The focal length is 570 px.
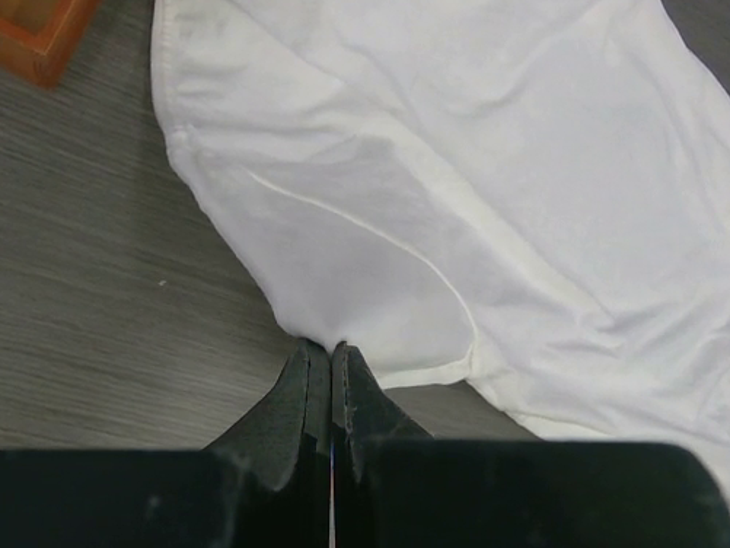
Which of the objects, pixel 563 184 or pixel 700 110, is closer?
pixel 563 184

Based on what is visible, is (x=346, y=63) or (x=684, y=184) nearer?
(x=346, y=63)

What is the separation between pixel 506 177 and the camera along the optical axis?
1.412ft

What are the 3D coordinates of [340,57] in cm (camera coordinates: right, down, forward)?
(-1.7, -14.3, 37.9)

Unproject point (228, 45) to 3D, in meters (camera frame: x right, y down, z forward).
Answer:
(-0.084, -0.139, 0.348)

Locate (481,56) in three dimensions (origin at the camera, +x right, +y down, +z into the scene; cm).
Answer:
(8.6, -16.1, 42.9)

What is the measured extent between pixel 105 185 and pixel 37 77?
0.06 m

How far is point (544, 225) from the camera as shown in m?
0.44

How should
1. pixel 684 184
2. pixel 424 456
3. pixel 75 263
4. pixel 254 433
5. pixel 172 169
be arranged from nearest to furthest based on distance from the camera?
pixel 424 456, pixel 254 433, pixel 75 263, pixel 172 169, pixel 684 184

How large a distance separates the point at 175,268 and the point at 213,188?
0.05 metres

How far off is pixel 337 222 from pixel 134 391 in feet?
0.50

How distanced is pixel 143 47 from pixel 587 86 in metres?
0.34

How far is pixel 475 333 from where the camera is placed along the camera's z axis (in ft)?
1.31

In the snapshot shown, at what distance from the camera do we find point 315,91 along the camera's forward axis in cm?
37.0

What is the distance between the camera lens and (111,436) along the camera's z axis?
0.991ft

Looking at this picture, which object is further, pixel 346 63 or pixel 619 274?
pixel 619 274

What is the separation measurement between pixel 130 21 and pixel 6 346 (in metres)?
0.19

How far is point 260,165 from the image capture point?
34.0 centimetres

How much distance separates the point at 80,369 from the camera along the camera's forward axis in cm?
29.9

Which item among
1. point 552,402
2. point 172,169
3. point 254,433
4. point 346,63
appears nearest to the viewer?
point 254,433

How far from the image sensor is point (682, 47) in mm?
527

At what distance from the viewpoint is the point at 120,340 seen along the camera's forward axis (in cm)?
30.8

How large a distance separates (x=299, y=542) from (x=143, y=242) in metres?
0.29
